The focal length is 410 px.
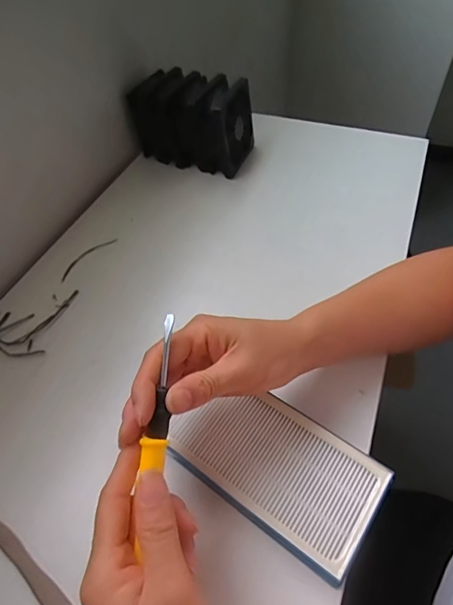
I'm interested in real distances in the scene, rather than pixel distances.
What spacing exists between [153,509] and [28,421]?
0.195 metres

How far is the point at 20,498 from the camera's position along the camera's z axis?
31.8 centimetres

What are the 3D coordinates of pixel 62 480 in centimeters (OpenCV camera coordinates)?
(-13.2, 14.3, 32.9)

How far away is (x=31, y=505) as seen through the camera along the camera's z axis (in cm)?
31.6

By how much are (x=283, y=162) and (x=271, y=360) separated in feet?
1.327

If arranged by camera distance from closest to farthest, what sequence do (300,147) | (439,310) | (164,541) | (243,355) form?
(164,541)
(243,355)
(439,310)
(300,147)

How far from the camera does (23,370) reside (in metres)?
0.387

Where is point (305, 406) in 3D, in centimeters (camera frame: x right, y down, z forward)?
(7.1, 9.3, 36.4)

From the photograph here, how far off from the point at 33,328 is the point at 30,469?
0.458 feet

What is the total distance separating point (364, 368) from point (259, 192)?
295 millimetres

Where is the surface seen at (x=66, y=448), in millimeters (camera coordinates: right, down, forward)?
(-136, 124, 348)

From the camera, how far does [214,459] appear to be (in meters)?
0.314

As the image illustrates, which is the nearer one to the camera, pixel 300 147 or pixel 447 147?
pixel 300 147

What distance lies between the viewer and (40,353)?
395mm

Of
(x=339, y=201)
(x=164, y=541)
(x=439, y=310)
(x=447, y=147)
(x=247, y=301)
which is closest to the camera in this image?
(x=164, y=541)

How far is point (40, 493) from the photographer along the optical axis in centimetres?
32.1

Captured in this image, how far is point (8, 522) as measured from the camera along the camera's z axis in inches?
12.03

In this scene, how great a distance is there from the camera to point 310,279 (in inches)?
20.03

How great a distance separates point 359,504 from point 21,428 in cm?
28.2

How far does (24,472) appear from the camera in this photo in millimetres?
332

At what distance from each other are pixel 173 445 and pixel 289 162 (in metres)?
0.442

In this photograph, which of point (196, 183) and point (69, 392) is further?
point (196, 183)

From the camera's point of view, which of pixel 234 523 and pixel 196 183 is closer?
pixel 234 523
